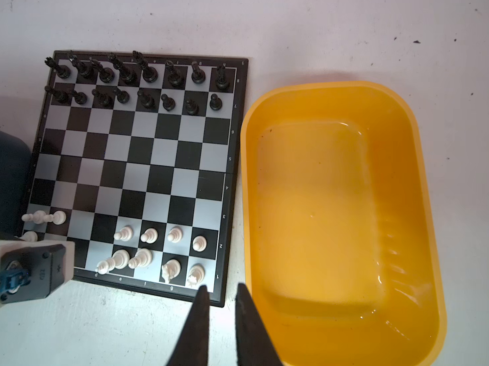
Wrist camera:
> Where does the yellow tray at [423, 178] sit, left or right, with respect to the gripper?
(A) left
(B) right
(B)
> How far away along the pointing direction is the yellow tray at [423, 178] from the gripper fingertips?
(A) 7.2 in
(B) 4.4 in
(B)
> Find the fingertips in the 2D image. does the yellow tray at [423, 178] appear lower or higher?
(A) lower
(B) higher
(B)
